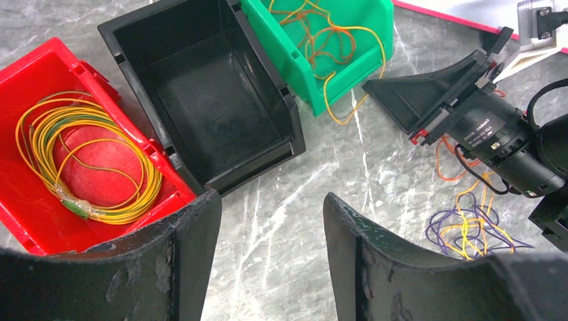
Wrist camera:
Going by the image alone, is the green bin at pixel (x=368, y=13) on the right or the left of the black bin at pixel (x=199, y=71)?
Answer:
Right.
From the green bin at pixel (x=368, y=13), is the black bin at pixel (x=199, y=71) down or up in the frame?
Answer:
Down.
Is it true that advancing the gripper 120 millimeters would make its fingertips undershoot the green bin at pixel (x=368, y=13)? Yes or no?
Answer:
Yes.
